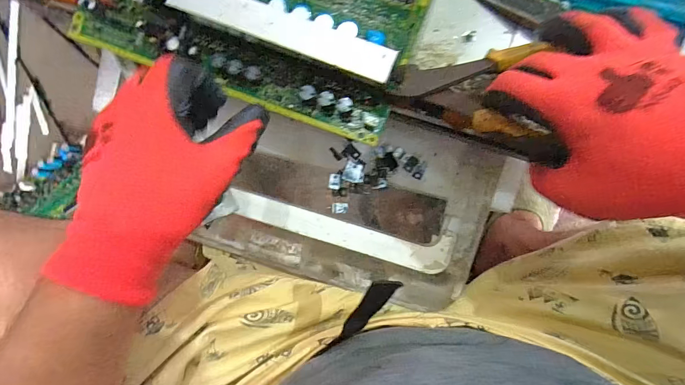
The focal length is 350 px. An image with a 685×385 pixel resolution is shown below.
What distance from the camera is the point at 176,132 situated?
0.220 metres

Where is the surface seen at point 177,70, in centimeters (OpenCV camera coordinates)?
(-10.9, -8.0, 23.2)

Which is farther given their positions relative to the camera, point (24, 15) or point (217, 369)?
point (24, 15)

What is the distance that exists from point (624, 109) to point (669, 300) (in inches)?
6.23

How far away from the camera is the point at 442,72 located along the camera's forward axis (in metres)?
0.284

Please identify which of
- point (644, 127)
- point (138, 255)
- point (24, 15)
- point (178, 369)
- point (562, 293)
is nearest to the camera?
point (644, 127)

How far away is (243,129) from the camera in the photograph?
0.249 meters

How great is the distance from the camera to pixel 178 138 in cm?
22.0

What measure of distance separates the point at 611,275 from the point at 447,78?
0.697 feet

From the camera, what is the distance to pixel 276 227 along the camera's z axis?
1.202 ft

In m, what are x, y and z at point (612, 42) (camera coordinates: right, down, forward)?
(0.164, -0.091, 0.214)

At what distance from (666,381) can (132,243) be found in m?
0.362

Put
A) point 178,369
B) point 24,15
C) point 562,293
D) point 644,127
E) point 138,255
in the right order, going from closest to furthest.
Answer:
point 644,127
point 138,255
point 178,369
point 562,293
point 24,15

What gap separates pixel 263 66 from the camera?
12.01 inches

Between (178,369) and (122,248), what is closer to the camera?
(122,248)

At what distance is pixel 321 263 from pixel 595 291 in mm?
241

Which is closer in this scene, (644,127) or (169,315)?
(644,127)

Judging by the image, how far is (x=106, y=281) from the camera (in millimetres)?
194

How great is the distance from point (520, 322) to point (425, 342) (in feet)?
0.404

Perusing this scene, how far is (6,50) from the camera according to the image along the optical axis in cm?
67.5

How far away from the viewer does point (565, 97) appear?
207 millimetres

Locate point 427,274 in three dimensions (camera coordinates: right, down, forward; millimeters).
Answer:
(85, 82, 355)

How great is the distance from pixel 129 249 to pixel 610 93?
0.281 m
